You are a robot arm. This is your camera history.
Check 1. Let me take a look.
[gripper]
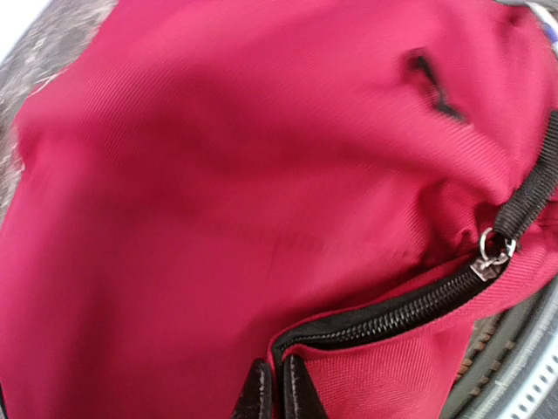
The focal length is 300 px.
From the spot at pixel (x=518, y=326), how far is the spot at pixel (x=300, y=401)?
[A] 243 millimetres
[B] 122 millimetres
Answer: A
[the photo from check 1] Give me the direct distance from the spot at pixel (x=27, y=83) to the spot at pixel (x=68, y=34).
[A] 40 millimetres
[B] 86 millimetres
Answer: B
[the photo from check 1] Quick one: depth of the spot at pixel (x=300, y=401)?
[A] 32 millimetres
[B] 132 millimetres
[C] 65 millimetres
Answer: C
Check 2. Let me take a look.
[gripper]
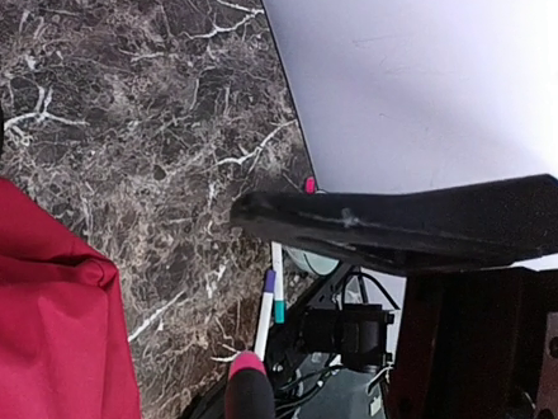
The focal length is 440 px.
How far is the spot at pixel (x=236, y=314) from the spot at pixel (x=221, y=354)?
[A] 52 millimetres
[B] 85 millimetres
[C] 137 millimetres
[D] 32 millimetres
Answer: A
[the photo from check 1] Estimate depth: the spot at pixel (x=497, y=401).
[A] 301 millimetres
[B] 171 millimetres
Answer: B
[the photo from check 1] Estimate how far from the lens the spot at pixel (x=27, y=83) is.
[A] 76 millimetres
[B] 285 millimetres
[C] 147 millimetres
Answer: B
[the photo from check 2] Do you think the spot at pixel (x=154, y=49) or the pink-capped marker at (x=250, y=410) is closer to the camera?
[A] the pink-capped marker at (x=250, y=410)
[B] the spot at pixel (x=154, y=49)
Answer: A
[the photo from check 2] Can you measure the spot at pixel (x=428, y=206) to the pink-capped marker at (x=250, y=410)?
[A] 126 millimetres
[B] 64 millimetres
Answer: B
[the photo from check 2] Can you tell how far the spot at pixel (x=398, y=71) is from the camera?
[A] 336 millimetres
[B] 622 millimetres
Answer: B
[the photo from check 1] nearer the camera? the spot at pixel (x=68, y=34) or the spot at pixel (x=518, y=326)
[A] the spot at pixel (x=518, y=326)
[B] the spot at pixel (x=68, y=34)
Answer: A
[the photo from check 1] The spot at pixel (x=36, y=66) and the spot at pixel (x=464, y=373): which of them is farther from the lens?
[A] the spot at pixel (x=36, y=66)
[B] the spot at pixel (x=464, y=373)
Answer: A
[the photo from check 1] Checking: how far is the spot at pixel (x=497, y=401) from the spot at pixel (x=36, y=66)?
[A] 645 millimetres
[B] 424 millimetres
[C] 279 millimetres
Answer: A
